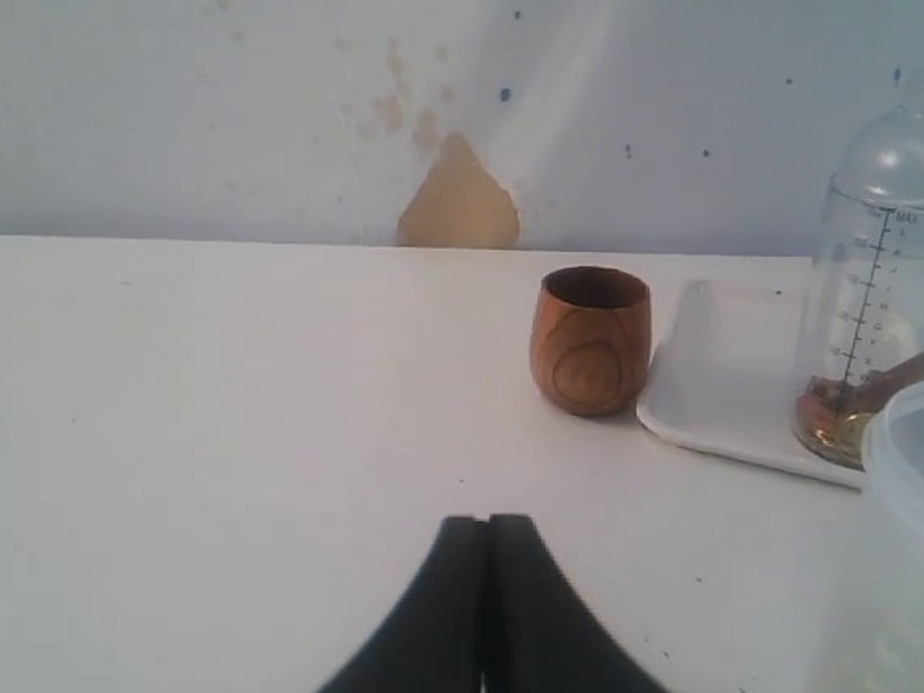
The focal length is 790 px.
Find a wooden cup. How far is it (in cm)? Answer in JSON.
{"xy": [589, 337], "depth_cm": 39.4}
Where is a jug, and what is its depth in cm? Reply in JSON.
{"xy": [910, 595], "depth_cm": 20.8}
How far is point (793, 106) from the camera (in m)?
0.591
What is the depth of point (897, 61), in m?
0.574
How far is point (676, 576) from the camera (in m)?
0.315
